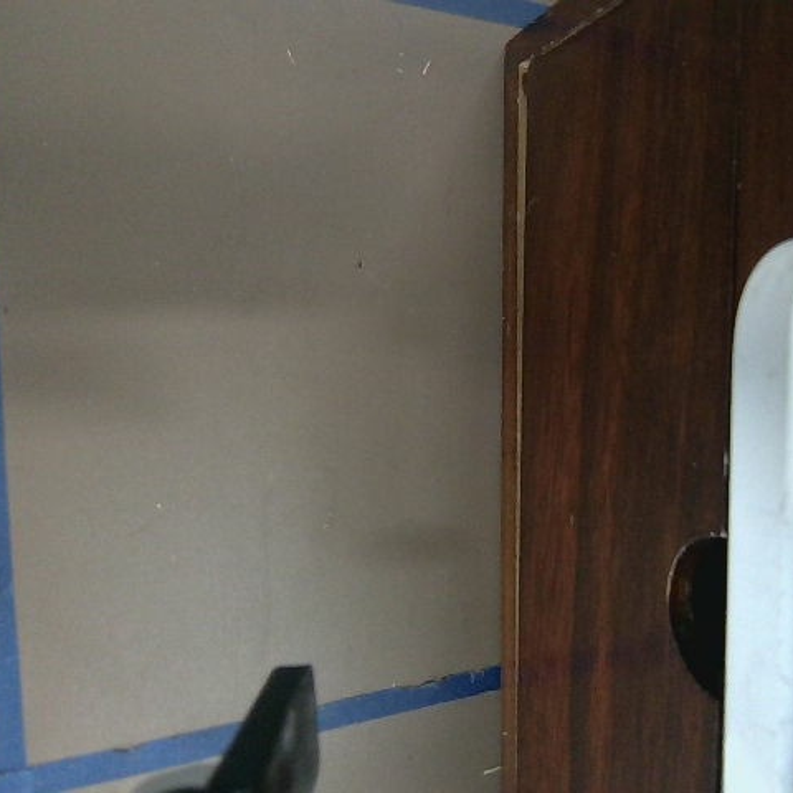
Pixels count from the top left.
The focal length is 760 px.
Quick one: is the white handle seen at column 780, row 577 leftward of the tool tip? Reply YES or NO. NO
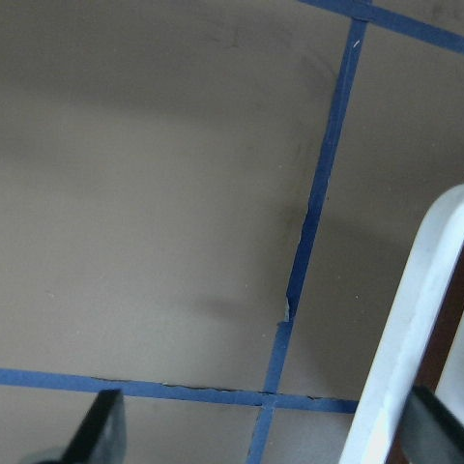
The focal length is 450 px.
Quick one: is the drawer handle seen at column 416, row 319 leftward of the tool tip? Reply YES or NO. NO
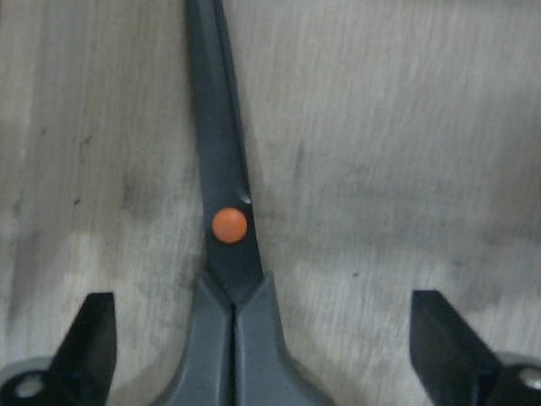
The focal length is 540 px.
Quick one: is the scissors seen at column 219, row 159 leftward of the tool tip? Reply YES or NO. YES
